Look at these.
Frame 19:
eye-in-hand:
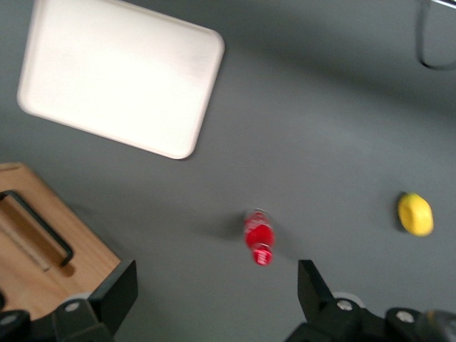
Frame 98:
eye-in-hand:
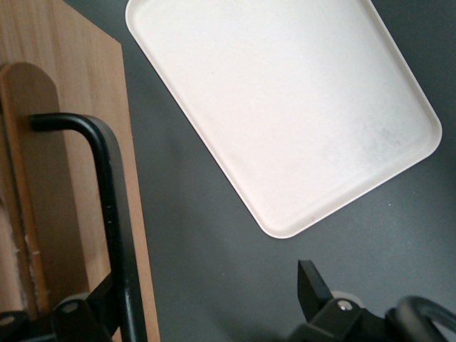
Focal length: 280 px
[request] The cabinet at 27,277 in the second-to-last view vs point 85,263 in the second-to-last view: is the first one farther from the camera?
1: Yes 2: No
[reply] 2
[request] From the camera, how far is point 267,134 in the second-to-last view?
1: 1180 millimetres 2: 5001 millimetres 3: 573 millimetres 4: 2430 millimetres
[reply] 3
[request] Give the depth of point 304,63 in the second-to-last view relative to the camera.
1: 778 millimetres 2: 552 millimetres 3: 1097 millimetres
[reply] 2
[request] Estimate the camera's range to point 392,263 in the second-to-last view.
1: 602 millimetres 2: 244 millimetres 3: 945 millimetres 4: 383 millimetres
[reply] 1
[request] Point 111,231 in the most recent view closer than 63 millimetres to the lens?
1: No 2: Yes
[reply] 1
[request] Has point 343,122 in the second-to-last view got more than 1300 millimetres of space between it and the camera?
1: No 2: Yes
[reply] 1
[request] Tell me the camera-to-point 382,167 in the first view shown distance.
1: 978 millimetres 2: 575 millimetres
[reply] 2
